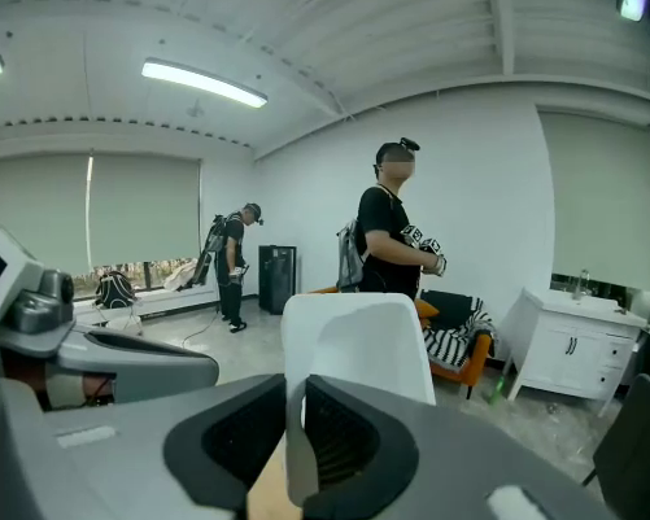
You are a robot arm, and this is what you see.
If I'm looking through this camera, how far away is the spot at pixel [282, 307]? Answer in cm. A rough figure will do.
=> It's 282 cm away.
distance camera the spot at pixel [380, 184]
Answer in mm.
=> It's 1009 mm away.
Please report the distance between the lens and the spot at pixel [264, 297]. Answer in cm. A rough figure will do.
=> That's 295 cm.
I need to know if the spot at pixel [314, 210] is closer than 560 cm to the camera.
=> yes
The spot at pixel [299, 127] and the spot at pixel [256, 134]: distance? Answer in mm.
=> The distance is about 760 mm.
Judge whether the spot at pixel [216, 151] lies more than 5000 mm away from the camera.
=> no
